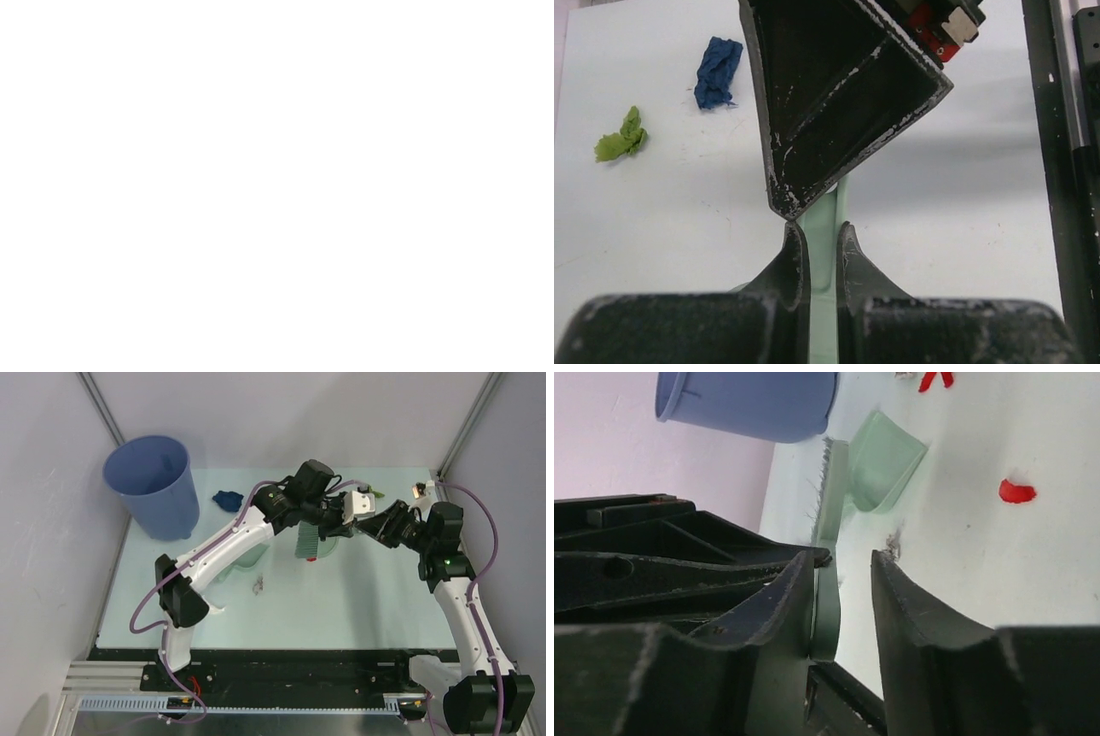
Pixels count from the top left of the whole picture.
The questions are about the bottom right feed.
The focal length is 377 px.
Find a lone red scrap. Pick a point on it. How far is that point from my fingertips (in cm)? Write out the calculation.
Where the fingertips would meet: pixel (841, 557), depth ≈ 14.9 cm
Lone red scrap: pixel (1016, 490), depth ≈ 37.4 cm
Forward = object depth − fingertip depth = 37.4 − 14.9 = 22.5 cm
Right of the fingertips ≈ 17.3 cm
Down from the fingertips ≈ -4.1 cm
Distance = √(forward² + right² + down²) = √(22.5² + 17.3² + (-4.1)²) = 28.7 cm
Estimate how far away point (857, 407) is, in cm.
63.3
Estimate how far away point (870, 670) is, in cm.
51.7
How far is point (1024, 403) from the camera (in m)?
0.39
